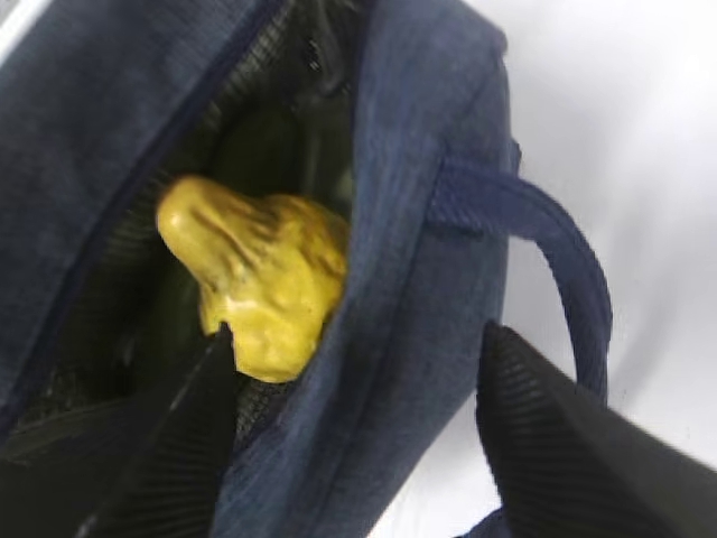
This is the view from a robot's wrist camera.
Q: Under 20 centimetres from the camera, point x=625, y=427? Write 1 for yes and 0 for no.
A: 1
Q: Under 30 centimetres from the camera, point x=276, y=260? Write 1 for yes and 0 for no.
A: 1
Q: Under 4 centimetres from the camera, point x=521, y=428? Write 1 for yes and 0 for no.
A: 0
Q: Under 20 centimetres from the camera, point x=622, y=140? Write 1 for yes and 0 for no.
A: 0
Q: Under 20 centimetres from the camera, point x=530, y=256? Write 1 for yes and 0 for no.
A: 0
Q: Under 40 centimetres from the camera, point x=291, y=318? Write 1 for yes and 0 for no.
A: 1
